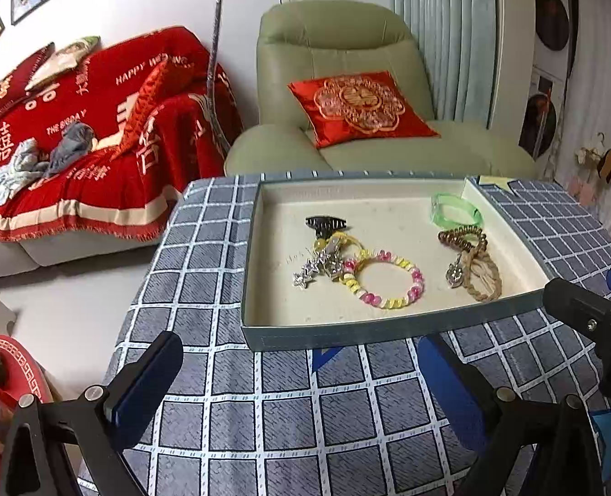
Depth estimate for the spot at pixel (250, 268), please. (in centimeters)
around 23.1 cm
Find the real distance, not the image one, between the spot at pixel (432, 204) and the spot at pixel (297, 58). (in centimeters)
around 97.4 cm
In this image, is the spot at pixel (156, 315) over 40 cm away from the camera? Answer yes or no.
no
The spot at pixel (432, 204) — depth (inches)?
around 12.5 in
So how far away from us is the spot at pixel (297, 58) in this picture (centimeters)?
around 95.4 cm
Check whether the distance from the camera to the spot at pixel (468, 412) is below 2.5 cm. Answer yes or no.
no
